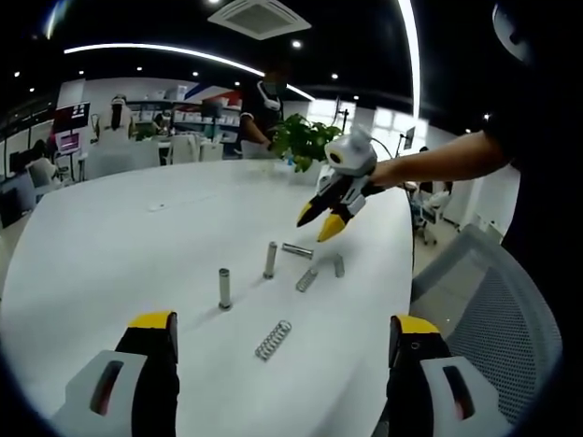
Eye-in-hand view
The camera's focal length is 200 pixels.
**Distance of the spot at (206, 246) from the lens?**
327 millimetres

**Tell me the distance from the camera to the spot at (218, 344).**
165 millimetres

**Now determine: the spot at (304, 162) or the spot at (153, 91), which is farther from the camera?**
The spot at (153, 91)

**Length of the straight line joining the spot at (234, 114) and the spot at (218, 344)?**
5278 millimetres

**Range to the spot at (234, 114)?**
4418 millimetres

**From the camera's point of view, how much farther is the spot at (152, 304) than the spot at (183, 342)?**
29 millimetres

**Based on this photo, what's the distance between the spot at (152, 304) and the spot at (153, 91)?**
4930 millimetres

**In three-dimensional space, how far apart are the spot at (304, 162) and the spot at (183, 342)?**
802 millimetres

